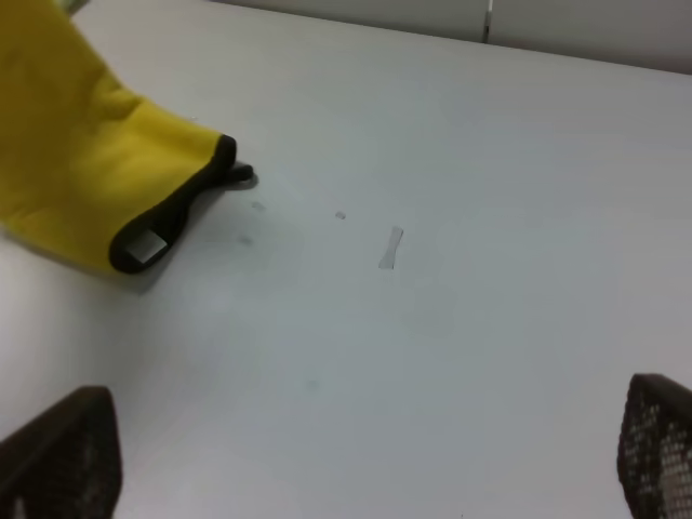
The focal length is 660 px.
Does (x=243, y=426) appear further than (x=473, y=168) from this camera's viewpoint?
No

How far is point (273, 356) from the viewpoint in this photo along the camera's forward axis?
0.42 metres

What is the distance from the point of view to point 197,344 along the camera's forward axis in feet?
1.40

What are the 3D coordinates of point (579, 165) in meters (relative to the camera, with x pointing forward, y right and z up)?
(0.523, 0.182, 0.075)

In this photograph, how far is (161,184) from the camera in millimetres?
481

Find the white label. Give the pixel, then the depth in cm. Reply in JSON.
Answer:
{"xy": [143, 248], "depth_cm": 47.0}

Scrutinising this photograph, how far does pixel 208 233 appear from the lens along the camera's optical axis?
490 mm

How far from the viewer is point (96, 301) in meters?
0.45

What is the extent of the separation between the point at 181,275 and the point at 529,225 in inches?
9.97

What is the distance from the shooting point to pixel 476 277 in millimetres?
454

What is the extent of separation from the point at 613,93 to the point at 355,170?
0.801 ft

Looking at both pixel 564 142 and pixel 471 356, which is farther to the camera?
pixel 564 142

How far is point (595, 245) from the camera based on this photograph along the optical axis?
0.47m

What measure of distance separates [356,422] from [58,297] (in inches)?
8.85

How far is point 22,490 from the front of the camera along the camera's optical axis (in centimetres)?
9.2

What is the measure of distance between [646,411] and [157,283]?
390 millimetres

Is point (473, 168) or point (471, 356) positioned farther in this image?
point (473, 168)

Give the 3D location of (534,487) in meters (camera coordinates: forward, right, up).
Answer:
(0.359, 0.101, -0.122)
